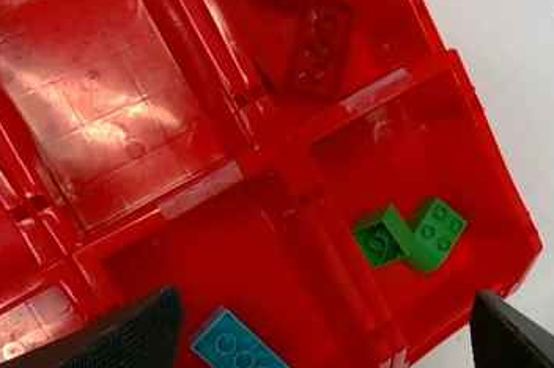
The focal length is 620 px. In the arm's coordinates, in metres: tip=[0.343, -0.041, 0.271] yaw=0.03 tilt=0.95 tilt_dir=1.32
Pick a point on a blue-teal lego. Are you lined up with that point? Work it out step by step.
Blue-teal lego: at (228, 346)
Where the gripper would land if it went straight down: (195, 256)
Offset right in the image ≈ 0.018 m
Offset up in the image ≈ -0.055 m
Image right, in the arm's axes = (cos(yaw), sin(yaw)) = (cos(0.03), sin(0.03)) = (1.000, 0.030)
Image up, in the arm's axes = (-sin(yaw), cos(yaw)) = (-0.030, 1.000)
Move = offset right × image right + offset up × image up = 0.018 × (1.000, 0.030) + (-0.055) × (-0.030, 1.000) = (0.020, -0.054) m
Target = tip + move = (0.343, -0.041) + (0.020, -0.054) = (0.363, -0.095) m
Distance to move = √(0.020² + (-0.054)²) = 0.058 m
Lined up (within 0.02 m)? 0.058 ≥ 0.02, so no
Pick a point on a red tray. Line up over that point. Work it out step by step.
Red tray: at (95, 121)
Where the gripper would land if it went straight down: (195, 256)
Offset right in the image ≈ -0.061 m
Offset up in the image ≈ 0.081 m
Image right, in the arm's axes = (cos(yaw), sin(yaw)) = (cos(0.03), sin(0.03)) = (1.000, 0.030)
Image up, in the arm's axes = (-sin(yaw), cos(yaw)) = (-0.030, 1.000)
Move = offset right × image right + offset up × image up = -0.061 × (1.000, 0.030) + 0.081 × (-0.030, 1.000) = (-0.063, 0.079) m
Target = tip + move = (0.343, -0.041) + (-0.063, 0.079) = (0.280, 0.038) m
Distance to move = √((-0.063)² + 0.079²) = 0.101 m
Lined up to begin with (within 0.02 m)? 0.101 ≥ 0.02, so no
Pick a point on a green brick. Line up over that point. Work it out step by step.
Green brick: at (438, 227)
Where the gripper would land if it went straight down: (195, 256)
Offset right in the image ≈ 0.162 m
Offset up in the image ≈ 0.020 m
Image right, in the arm's axes = (cos(yaw), sin(yaw)) = (cos(0.03), sin(0.03)) = (1.000, 0.030)
Image up, in the arm's axes = (-sin(yaw), cos(yaw)) = (-0.030, 1.000)
Move = offset right × image right + offset up × image up = 0.162 × (1.000, 0.030) + 0.020 × (-0.030, 1.000) = (0.161, 0.025) m
Target = tip + move = (0.343, -0.041) + (0.161, 0.025) = (0.504, -0.016) m
Distance to move = √(0.161² + 0.025²) = 0.163 m
Lined up to begin with (within 0.02 m)? 0.163 ≥ 0.02, so no
